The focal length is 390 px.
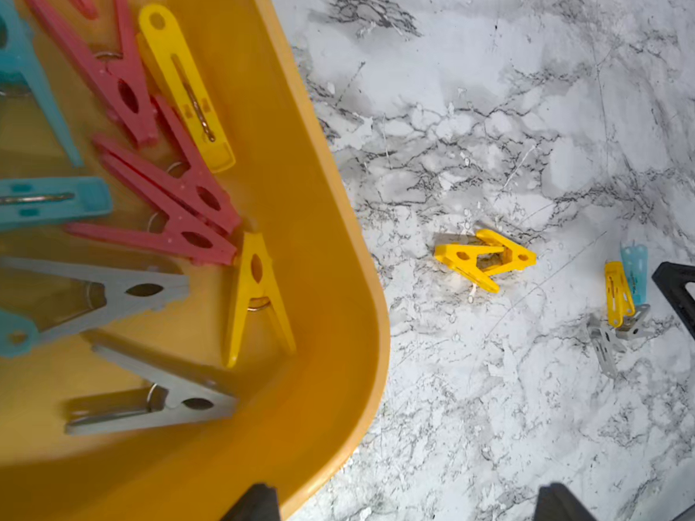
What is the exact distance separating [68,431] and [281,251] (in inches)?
3.77

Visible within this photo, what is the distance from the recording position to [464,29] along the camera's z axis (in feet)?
0.829

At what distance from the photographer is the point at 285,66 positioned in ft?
0.428

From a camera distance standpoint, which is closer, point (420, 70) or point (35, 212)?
point (35, 212)

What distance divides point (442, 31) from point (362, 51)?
0.064m

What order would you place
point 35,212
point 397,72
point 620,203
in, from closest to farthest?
1. point 35,212
2. point 397,72
3. point 620,203

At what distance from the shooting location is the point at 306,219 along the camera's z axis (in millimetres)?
155

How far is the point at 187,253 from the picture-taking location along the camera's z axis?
0.535ft

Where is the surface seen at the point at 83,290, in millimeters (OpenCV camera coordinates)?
(-94, 11, 156)

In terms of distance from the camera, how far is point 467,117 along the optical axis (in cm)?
25.2

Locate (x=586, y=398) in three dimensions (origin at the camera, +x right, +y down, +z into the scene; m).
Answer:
(0.208, 0.112, 0.312)

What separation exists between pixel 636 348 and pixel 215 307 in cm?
38.9

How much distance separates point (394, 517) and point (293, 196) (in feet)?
0.590

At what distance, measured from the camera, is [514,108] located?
27.5 centimetres

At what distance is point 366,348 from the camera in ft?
0.487

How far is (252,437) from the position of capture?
162 mm

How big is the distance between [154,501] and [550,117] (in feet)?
1.084

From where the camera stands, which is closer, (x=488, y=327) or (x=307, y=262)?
(x=307, y=262)

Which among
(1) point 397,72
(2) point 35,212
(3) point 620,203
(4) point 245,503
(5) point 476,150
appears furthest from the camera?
(3) point 620,203

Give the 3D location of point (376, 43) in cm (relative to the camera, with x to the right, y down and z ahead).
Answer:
(1.8, -11.2, 22.2)

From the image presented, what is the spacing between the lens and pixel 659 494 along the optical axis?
1.211ft

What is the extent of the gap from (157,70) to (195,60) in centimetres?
1.5

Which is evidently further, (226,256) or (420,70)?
(420,70)
